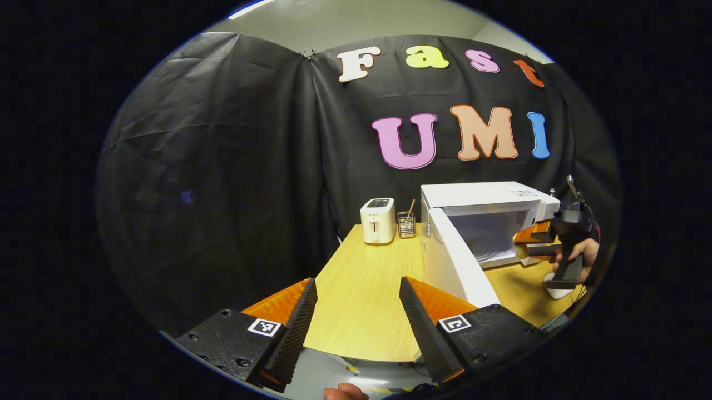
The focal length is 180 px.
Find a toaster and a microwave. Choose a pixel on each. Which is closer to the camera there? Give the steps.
Toaster: at (379, 209), depth ~ 66.5 cm
Microwave: at (475, 213), depth ~ 35.0 cm
Compare the depths: 35.0 < 66.5
Closer to the camera: microwave
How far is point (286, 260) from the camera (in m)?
0.635
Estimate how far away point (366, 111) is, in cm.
81.0
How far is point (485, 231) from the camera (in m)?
0.492
